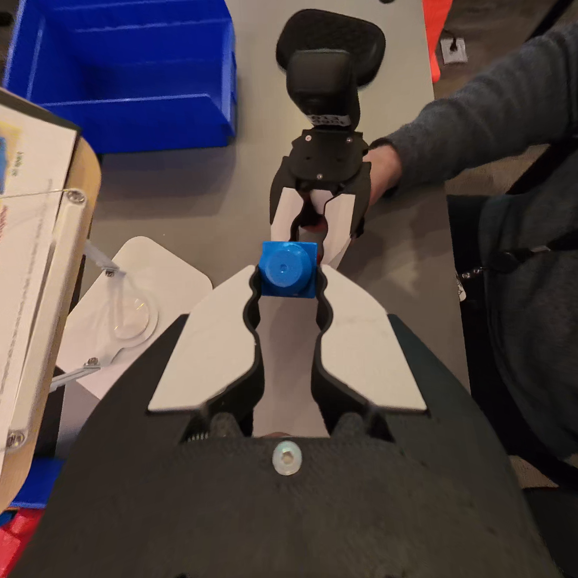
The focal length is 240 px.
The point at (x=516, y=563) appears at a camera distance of 0.038m.
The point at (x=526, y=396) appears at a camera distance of 0.344m.
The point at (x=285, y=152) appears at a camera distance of 0.407m.
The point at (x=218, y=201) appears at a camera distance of 0.396m.
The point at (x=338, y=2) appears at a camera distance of 0.457m.
